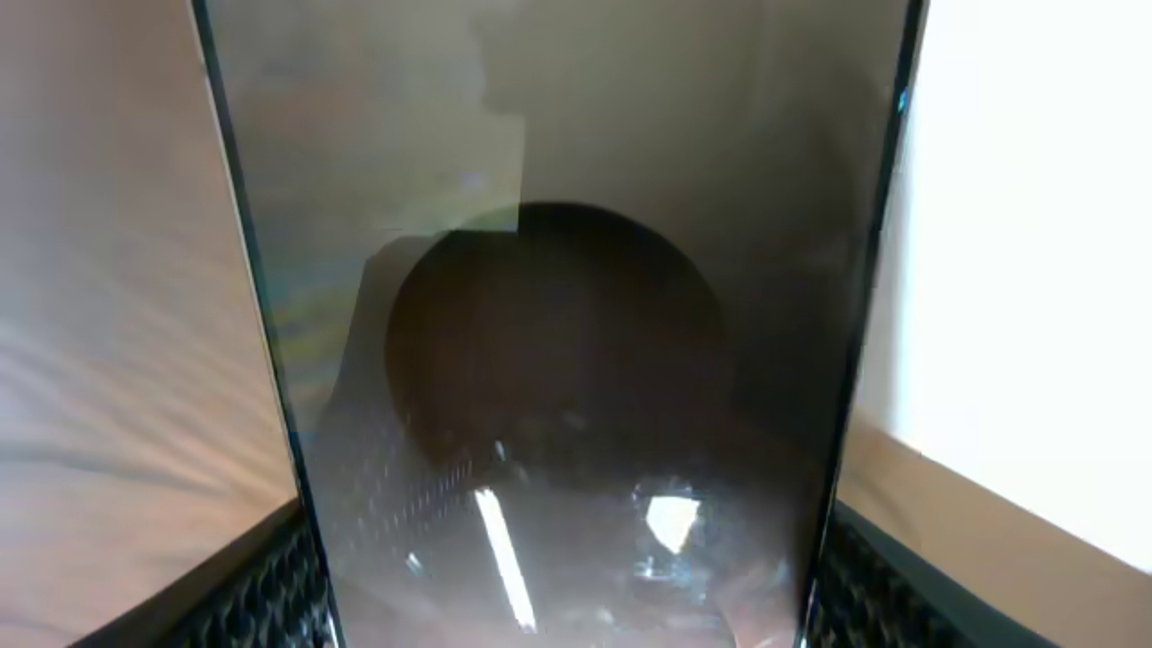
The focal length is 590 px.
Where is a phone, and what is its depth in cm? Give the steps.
Location: (562, 182)
Edge pixels: (263, 324), (863, 324)
Size in pixels = 863 − 263 = 600 px
Actual size ≈ 8.1 cm
Depth = focal length × actual size / size in pixels = 590 × 8.1 / 600 = 8.0 cm
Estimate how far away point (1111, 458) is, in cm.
60.3
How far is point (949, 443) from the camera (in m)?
0.753
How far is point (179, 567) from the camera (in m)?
0.248
